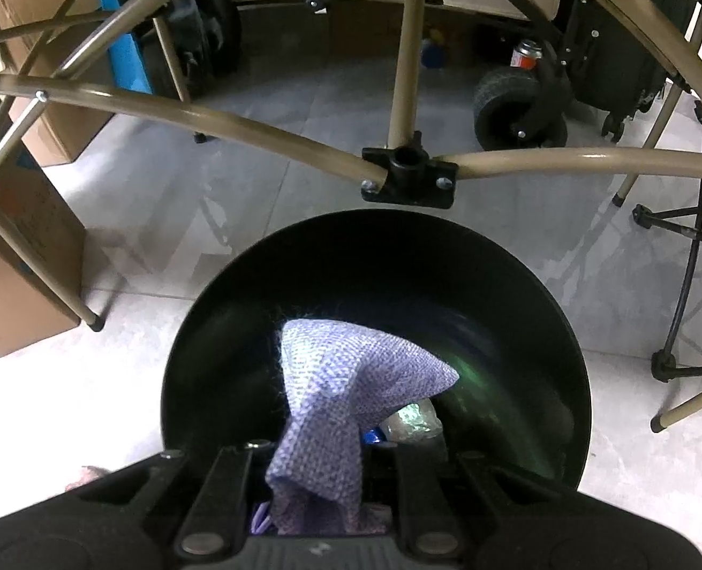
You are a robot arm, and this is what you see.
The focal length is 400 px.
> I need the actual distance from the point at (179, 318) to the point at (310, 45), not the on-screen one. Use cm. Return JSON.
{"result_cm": 86.9}
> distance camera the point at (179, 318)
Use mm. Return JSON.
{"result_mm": 516}
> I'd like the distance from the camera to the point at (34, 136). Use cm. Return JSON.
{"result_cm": 66.3}
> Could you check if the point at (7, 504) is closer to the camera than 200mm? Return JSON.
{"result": false}
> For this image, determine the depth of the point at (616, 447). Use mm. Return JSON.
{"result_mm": 408}
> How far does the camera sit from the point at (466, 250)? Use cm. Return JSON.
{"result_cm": 23.6}
